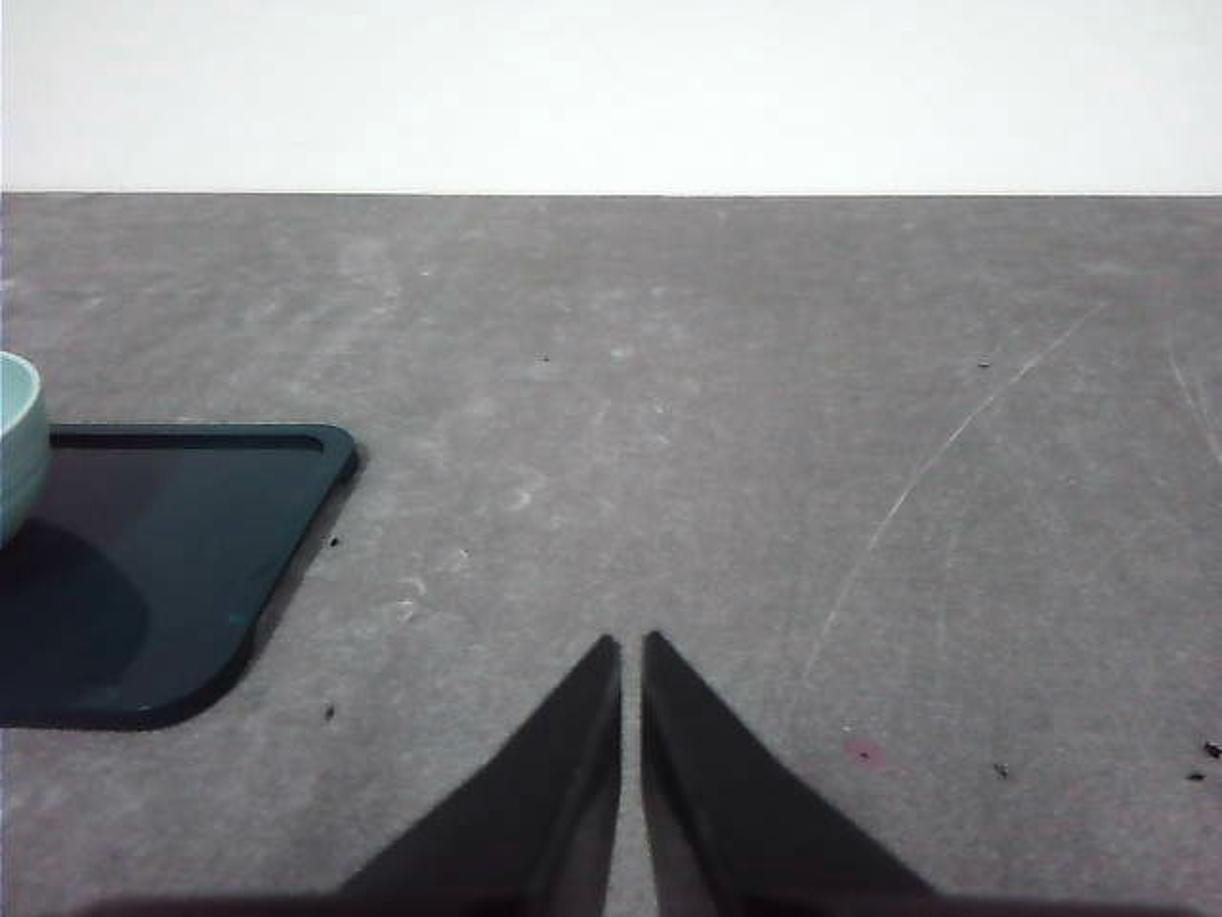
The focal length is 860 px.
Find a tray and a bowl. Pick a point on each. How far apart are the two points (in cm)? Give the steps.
Tray: at (174, 554), depth ≈ 31.8 cm
Bowl: at (18, 440), depth ≈ 29.1 cm
Difference in the image plane ≈ 5.7 cm
Depth difference = 31.8 − 29.1 = 2.7 cm
Distance = √(difference in the image plane² + depth difference²) = √(5.7² + 2.7²) = 6.3 cm
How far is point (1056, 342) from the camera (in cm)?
45.9
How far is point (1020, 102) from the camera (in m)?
0.63
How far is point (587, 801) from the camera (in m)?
0.09
